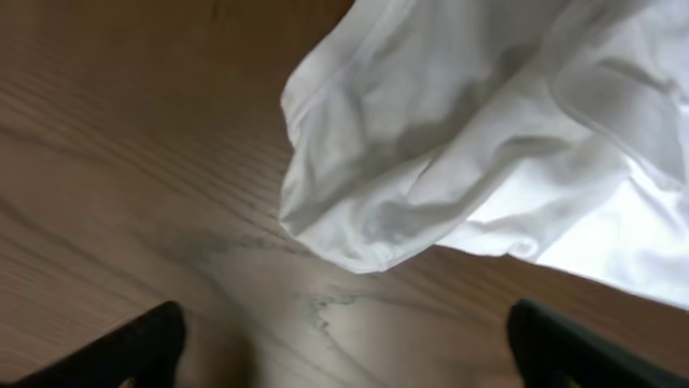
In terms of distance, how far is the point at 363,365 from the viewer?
24.0 centimetres

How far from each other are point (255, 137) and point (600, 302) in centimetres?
23.8

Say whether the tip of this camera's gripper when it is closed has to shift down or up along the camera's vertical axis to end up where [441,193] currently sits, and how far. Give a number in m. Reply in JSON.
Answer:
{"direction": "up", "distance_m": 0.034}

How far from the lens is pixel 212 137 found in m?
0.213

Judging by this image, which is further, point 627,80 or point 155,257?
point 155,257

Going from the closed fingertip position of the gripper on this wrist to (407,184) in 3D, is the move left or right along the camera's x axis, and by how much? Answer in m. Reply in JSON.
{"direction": "right", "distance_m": 0.037}

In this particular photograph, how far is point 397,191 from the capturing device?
212mm

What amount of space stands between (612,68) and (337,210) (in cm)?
17.1

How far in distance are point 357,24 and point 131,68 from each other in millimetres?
137

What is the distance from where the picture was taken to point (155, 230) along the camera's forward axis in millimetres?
229

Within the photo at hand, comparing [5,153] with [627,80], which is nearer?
[627,80]

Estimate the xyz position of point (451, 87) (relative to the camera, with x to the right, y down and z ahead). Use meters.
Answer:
(0.059, -0.060, 0.197)

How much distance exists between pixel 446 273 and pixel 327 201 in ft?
0.288

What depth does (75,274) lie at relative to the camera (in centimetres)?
24.1

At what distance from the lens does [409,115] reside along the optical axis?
202mm

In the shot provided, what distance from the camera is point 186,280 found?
0.773ft

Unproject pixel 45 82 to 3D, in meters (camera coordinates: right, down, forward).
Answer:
(-0.186, -0.069, 0.213)

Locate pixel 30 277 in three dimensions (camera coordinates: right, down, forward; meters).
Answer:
(-0.223, 0.058, 0.244)

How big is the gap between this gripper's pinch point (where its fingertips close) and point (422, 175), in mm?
130

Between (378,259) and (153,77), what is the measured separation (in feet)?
0.568

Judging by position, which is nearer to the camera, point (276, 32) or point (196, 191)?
point (276, 32)

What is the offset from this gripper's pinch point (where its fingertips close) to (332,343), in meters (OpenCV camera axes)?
(-0.010, 0.068, 0.143)

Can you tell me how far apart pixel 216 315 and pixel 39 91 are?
0.592 ft

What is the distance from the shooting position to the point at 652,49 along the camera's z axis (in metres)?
0.185

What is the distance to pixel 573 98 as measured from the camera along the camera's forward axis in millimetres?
193
